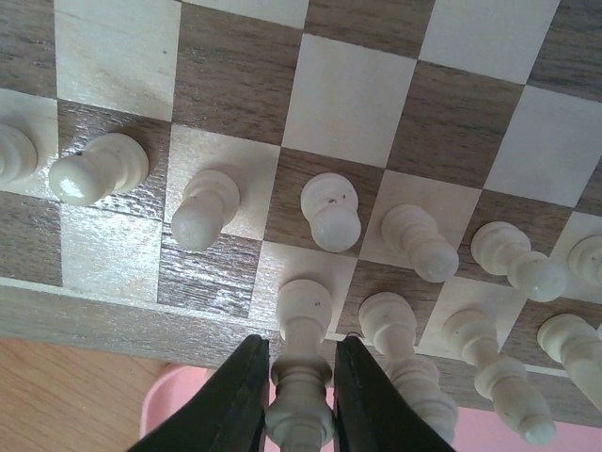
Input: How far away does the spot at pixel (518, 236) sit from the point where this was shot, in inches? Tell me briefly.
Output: The spot at pixel (518, 236) sits 4.2 inches from the camera.
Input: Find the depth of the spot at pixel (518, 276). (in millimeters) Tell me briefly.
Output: The camera sees the spot at pixel (518, 276) at a depth of 96 millimeters.
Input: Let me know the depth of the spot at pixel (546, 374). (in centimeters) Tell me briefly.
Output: Looking through the camera, the spot at pixel (546, 374) is about 13.7 centimeters away.
